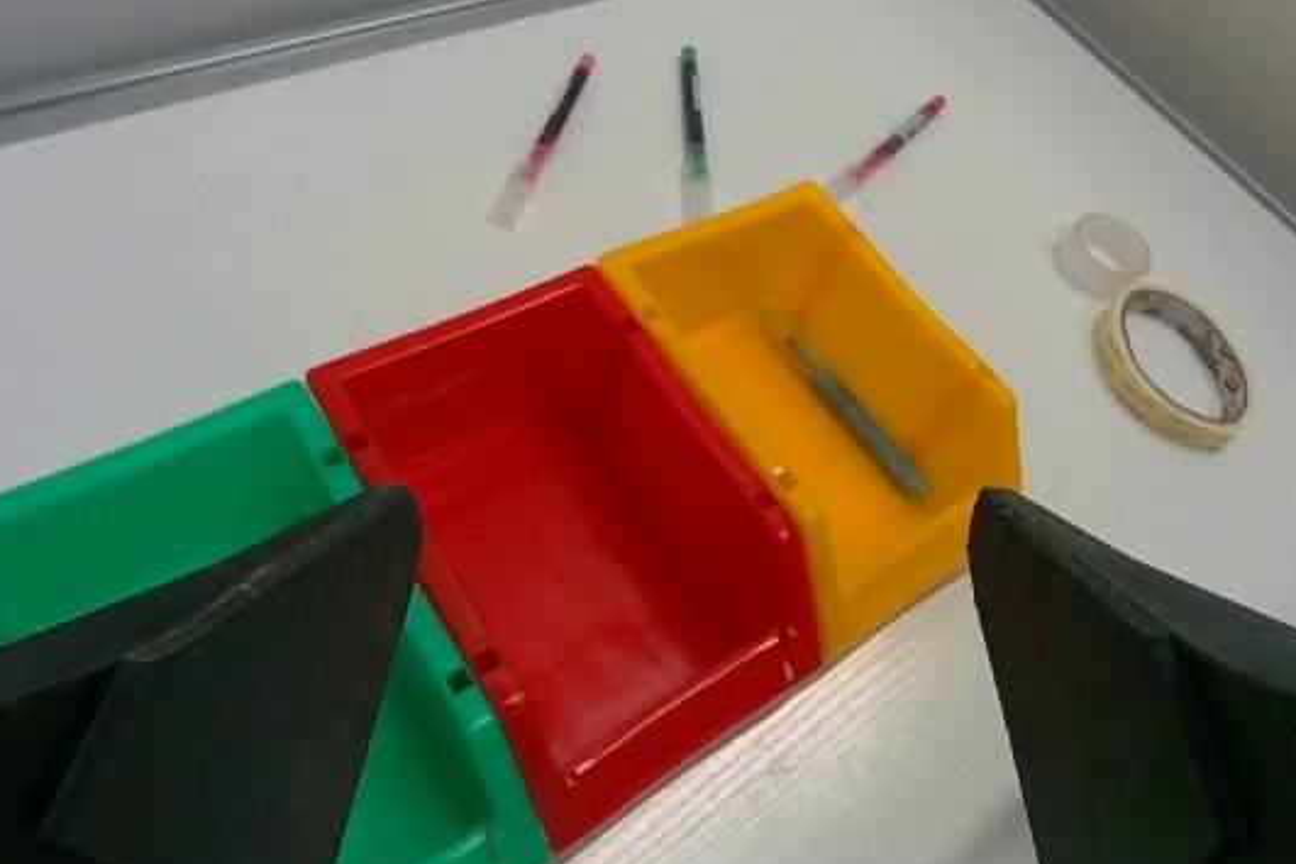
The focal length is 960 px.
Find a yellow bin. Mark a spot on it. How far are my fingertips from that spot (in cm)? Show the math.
Where the fingertips would meet: at (689, 505), depth ≈ 14.9 cm
Yellow bin: at (765, 272), depth ≈ 46.8 cm
Ahead = object depth − fingertip depth = 46.8 − 14.9 = 31.9 cm
Right of the fingertips ≈ 2.5 cm
Down from the fingertips ≈ -7.9 cm
Distance = √(ahead² + right² + down²) = √(31.9² + 2.5² + (-7.9)²) = 33.0 cm
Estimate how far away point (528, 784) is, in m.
0.297
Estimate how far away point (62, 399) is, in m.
0.387
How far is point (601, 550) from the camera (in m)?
0.402
